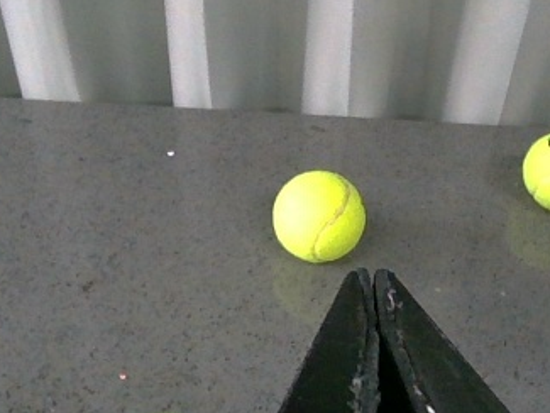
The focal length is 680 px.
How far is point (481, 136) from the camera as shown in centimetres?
66.6

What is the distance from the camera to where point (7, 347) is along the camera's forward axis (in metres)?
0.441

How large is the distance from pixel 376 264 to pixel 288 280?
6.9 centimetres

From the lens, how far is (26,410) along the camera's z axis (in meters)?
0.404

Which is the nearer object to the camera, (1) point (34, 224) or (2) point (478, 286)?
(2) point (478, 286)

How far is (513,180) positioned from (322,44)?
217 mm

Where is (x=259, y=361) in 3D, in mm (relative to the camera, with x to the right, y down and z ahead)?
(-9, 97, 435)

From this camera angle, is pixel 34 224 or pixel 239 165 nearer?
pixel 34 224

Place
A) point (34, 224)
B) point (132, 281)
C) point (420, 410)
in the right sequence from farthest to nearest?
point (34, 224) > point (132, 281) > point (420, 410)

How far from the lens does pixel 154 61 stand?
26.43 inches

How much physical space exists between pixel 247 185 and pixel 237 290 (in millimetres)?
127

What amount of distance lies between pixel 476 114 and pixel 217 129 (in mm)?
260

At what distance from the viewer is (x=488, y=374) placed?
43.3 centimetres

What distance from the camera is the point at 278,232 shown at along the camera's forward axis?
497mm

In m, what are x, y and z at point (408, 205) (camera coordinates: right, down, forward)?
(0.113, -0.001, 0.571)

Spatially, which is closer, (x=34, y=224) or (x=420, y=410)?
(x=420, y=410)

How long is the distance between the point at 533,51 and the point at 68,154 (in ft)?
1.455

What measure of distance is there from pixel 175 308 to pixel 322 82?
0.294 m

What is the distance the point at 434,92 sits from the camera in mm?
675

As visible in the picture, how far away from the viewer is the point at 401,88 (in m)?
0.671

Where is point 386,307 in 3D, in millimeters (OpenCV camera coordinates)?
(15, 13, 89)

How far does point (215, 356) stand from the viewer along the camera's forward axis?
1.438 ft

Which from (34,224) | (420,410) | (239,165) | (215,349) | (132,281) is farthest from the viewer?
(239,165)
